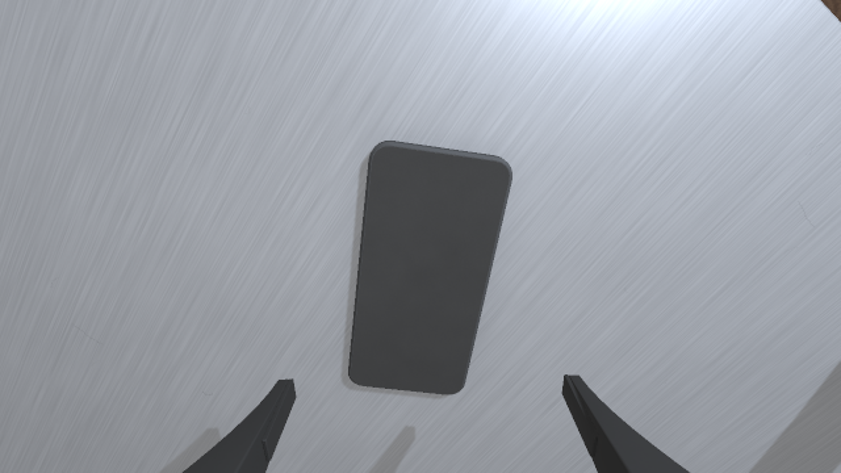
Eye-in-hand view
In the eye-in-hand camera, the up/down gap between the gripper's aim and the phone is 0.022 metres up.
For the TCP to aim directly at the point at (580, 117), the required in-plane correction is 0.077 metres to the right and 0.100 metres up.
Considering the point at (827, 455) and the point at (54, 414), the one nearest the gripper tips turns out to be the point at (54, 414).
The left/right displacement of the phone relative to the tool tip is 0.001 metres to the left.
Projected onto the approach axis, the distance from the fingertips to the phone comes to 0.070 metres.
